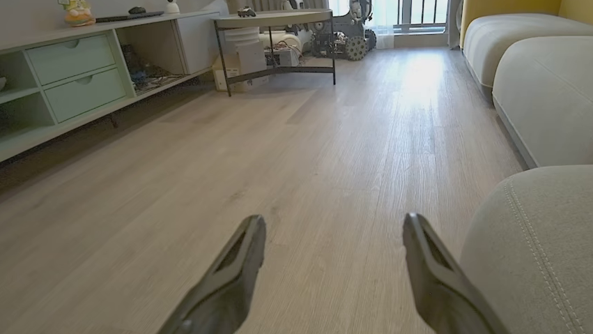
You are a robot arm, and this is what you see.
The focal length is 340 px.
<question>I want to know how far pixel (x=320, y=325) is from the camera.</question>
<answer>0.69 meters</answer>
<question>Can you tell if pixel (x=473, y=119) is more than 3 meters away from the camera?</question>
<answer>No</answer>
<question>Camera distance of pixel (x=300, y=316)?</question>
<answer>0.71 meters</answer>
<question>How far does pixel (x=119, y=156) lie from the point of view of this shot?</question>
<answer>1.65 meters</answer>
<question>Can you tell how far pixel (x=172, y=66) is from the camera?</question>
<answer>2.26 meters</answer>
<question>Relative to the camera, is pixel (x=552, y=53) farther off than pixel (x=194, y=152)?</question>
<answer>No</answer>
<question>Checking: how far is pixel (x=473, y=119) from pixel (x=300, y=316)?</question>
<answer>1.29 meters</answer>
